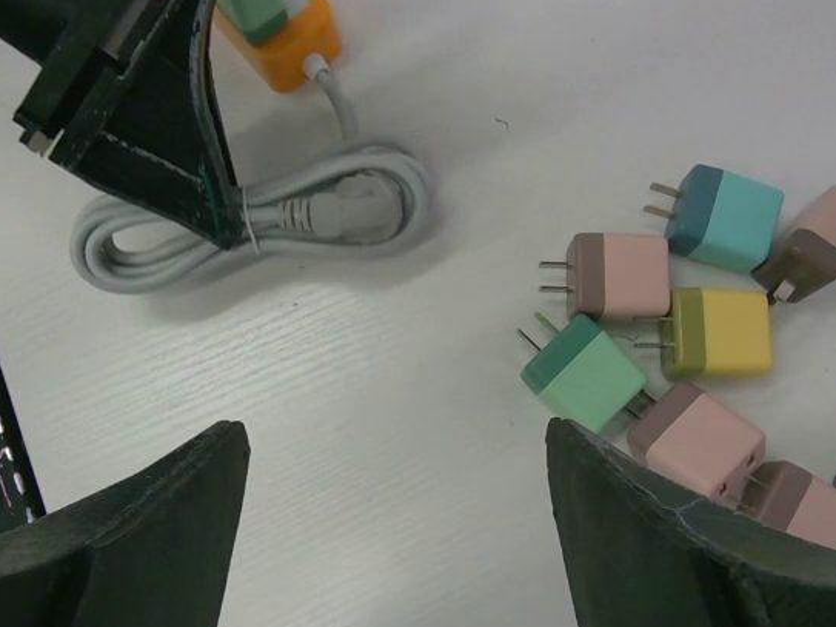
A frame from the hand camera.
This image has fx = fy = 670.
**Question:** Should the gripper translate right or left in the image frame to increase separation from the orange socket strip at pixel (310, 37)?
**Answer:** Right.

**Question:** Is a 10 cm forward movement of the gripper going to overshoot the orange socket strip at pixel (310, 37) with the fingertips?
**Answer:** No.

